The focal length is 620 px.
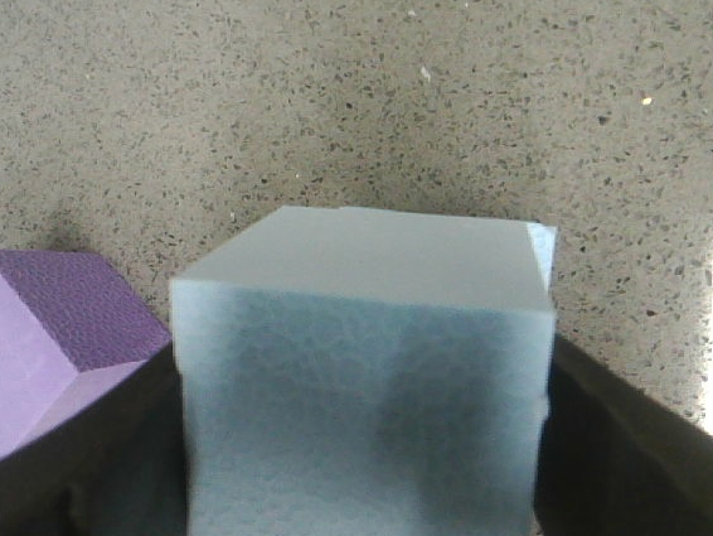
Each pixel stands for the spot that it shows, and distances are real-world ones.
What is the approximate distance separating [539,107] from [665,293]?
0.250 feet

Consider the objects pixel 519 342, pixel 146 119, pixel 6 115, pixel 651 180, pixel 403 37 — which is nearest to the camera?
pixel 519 342

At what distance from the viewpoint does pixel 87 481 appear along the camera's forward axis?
7.2 centimetres

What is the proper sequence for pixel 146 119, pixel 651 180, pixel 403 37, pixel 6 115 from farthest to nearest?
pixel 6 115 > pixel 146 119 > pixel 403 37 > pixel 651 180

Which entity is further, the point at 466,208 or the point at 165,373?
the point at 466,208

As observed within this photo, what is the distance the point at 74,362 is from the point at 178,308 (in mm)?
129

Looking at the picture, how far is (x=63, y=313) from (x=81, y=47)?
0.133 metres

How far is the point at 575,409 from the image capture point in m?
0.093

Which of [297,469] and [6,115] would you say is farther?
[6,115]

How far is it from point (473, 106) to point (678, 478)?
0.176 metres

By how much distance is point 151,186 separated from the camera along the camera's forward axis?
0.266m

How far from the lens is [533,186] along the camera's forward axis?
218mm

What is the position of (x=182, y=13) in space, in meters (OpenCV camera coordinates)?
(-0.076, -0.110, 0.265)

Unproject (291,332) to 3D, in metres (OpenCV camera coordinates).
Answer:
(-0.010, 0.009, 0.093)

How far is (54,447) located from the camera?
0.078 meters

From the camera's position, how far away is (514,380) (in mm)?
90

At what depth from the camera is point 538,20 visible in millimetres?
219

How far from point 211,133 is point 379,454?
0.194 metres

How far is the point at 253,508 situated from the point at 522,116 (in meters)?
0.169

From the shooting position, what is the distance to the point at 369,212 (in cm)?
14.2

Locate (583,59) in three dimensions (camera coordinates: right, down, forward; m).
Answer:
(0.080, -0.073, 0.214)

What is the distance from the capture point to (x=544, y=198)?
8.55 inches

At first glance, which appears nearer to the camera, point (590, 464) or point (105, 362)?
point (590, 464)
